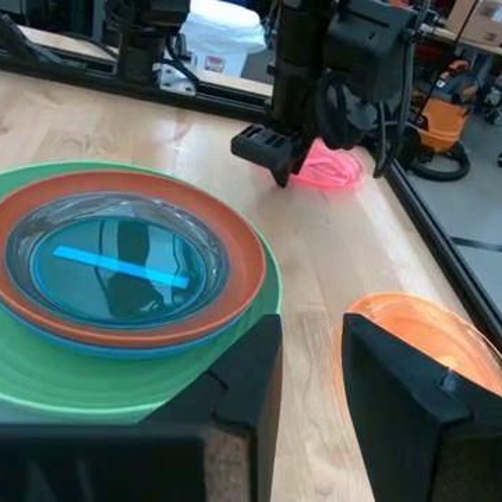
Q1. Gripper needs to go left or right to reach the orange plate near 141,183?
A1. left

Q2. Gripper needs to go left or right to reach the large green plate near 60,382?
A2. left

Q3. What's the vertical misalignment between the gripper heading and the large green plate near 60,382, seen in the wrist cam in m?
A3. 0.108 down

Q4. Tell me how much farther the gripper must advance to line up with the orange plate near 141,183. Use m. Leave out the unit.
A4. 0.288

